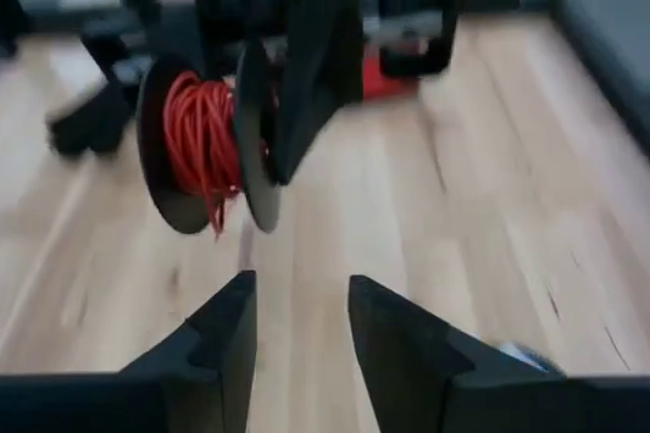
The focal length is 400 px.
What's the lateral misalignment of the small red-and-black spool relative to the jaws? (Unit: centimetres)
Answer: 4.1 centimetres left
Tell me the along-axis distance from the gripper's tips to the small red-and-black spool. (Unit: centimetres)
Answer: 3.9 centimetres
Teleop check: in the wrist view, should I jog up or down to line up with the small red-and-black spool, and how far? (Unit: centimetres)
Answer: 1.0 centimetres up
